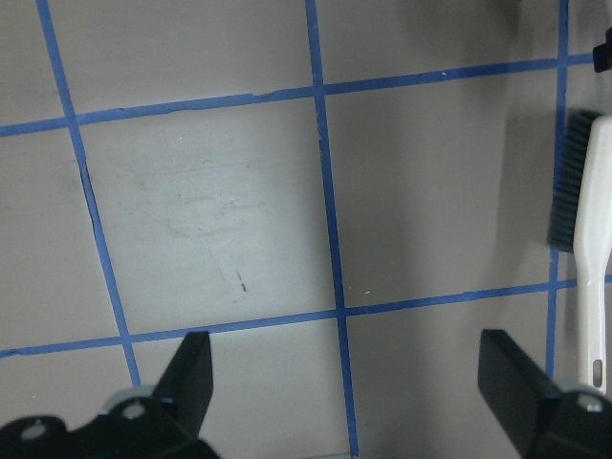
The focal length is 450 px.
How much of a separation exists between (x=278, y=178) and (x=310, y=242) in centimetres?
7.5

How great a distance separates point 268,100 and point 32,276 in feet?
1.004

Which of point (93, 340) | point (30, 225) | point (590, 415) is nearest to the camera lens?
point (590, 415)

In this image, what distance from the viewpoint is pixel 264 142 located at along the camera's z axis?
1.450 ft

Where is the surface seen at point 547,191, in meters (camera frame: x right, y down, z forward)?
(0.246, -0.039, 0.470)

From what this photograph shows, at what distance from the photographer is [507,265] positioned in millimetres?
491

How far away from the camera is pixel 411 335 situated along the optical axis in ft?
1.666

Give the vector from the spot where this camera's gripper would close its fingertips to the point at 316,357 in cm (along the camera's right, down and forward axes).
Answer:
(-0.8, 10.8, 35.0)

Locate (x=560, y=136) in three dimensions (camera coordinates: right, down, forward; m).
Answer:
(0.252, -0.094, 0.455)

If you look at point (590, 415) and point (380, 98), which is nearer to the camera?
point (590, 415)

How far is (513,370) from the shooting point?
4.63 inches

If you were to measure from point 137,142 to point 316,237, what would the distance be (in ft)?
0.658

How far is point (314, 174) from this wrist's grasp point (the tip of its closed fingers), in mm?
308

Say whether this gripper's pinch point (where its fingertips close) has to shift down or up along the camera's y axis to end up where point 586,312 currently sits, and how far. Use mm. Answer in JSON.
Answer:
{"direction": "down", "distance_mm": 43}

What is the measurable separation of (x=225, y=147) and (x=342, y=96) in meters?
0.126

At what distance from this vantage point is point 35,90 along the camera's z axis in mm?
418

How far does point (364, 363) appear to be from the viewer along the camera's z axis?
51.4 cm

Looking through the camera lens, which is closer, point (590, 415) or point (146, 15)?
point (590, 415)

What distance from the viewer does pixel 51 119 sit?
425 millimetres

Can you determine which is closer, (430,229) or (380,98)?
(380,98)

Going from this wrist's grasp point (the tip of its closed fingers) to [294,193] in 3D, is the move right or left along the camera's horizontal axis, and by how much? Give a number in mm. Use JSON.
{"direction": "left", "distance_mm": 32}

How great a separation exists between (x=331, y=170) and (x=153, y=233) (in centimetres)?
19.4

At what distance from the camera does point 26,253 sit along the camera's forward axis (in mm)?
459

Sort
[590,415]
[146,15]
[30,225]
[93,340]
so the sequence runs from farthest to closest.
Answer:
[93,340] > [30,225] > [146,15] > [590,415]

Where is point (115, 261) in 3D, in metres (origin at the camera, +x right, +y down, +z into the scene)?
(-0.207, 0.035, 0.466)

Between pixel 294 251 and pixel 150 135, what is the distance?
0.183m

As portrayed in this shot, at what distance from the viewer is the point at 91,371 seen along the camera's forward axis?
0.499 meters
